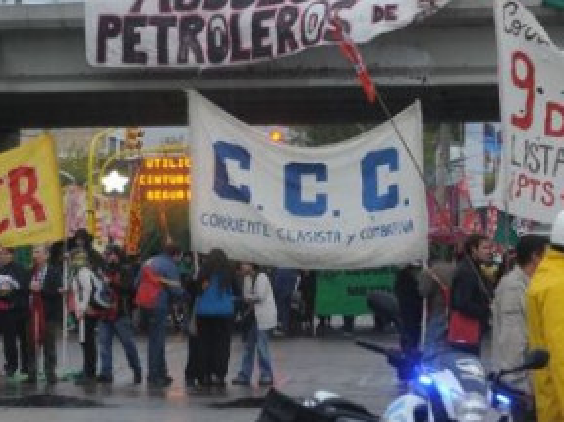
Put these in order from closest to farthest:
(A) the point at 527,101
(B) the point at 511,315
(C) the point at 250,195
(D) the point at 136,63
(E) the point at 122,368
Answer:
(B) the point at 511,315, (A) the point at 527,101, (C) the point at 250,195, (E) the point at 122,368, (D) the point at 136,63

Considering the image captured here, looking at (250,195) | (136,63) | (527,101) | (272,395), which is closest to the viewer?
(272,395)

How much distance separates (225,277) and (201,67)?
15.1 meters

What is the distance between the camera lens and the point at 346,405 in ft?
24.7

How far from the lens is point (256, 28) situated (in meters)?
33.7

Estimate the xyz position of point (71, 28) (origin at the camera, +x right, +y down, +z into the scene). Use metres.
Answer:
(-4.35, -3.78, 36.24)

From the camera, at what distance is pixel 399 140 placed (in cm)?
1679

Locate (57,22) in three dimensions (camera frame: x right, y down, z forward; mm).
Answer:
(-4603, -3876, 36017)

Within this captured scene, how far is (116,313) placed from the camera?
20496mm

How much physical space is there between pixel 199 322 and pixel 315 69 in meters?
16.0

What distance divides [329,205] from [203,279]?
2793mm

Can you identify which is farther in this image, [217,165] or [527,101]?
[217,165]

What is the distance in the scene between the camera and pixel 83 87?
36664 mm

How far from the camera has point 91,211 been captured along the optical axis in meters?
46.3

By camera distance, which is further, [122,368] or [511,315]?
[122,368]

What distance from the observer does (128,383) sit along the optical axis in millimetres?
20890

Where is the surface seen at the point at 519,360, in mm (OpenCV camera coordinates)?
(1345, 845, 9960)

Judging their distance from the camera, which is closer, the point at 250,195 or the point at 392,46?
the point at 250,195

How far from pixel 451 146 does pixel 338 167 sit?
207 feet

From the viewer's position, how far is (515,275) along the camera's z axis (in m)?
10.3

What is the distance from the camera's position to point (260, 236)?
17.3 m

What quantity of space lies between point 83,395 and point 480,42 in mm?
18574

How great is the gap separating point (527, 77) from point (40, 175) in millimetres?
8119
